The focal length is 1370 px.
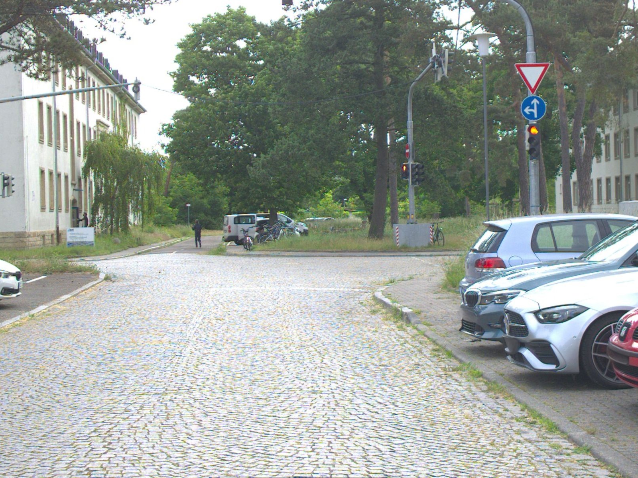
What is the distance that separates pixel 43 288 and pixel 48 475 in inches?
885

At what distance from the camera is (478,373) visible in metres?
13.7

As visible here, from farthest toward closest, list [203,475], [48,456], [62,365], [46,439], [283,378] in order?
[62,365] > [283,378] > [46,439] > [48,456] > [203,475]

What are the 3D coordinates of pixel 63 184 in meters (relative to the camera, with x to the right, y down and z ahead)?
(-13.77, -2.93, 73.50)

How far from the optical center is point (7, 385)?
41.8 feet

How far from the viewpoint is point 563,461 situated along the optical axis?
346 inches

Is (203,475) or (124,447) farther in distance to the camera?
(124,447)

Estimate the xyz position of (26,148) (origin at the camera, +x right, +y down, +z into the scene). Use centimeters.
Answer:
(-1388, -427, 6467)

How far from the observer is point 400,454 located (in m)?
8.74

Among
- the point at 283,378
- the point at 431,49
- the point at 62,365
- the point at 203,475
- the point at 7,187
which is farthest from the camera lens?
the point at 7,187

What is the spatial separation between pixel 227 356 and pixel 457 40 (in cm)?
4124

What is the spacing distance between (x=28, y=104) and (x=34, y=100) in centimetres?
33

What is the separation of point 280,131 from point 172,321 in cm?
5194

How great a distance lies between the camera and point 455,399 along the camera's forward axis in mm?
11430

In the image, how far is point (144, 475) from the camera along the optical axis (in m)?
7.93

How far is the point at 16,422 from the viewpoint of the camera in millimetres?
10228

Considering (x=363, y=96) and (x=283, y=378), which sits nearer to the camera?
(x=283, y=378)

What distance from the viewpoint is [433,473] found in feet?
26.5

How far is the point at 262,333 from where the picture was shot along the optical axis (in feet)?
57.7

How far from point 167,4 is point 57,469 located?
29.8 m

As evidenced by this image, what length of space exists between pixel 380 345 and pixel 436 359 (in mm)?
1167

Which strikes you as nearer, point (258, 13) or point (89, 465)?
point (89, 465)

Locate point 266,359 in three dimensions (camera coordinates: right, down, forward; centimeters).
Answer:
(-56, 126, 1445)
